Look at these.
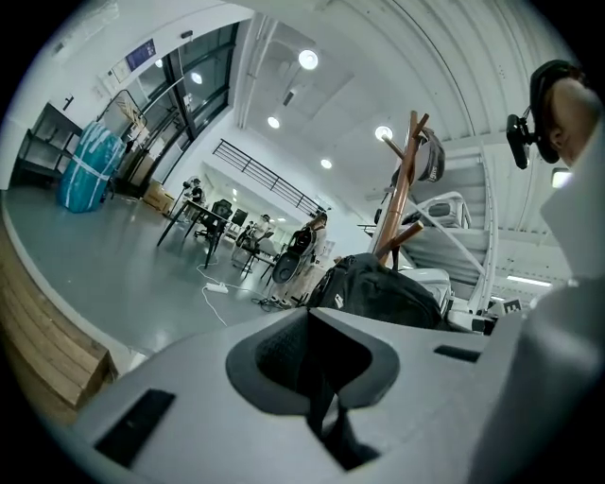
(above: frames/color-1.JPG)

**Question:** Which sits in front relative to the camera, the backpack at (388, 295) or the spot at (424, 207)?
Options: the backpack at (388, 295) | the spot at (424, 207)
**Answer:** the backpack at (388, 295)

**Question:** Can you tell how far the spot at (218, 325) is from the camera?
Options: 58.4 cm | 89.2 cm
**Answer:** 89.2 cm

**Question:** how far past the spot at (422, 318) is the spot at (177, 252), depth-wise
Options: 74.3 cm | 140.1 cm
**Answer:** 140.1 cm

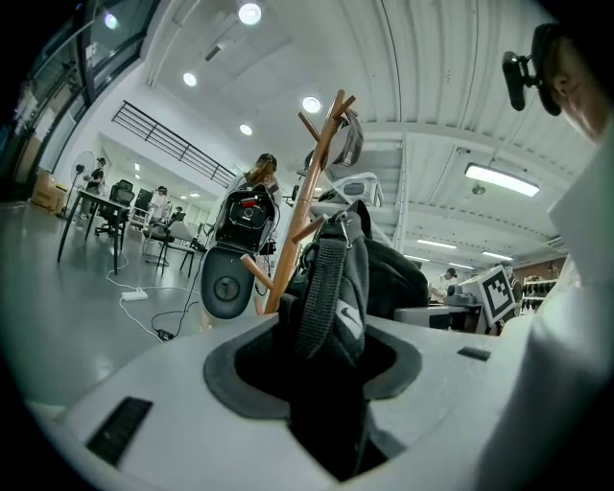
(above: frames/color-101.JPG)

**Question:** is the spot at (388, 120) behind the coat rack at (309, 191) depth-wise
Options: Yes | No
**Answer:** Yes

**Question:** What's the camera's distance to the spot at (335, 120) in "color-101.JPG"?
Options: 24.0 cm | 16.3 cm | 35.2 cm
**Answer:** 35.2 cm

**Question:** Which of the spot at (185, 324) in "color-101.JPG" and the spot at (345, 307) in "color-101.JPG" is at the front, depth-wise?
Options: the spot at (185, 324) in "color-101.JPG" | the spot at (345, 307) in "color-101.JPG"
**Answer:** the spot at (345, 307) in "color-101.JPG"

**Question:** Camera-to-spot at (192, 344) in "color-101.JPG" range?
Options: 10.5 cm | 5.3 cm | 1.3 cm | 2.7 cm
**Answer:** 5.3 cm

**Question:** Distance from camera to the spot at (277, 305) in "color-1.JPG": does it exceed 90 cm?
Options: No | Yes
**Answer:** Yes

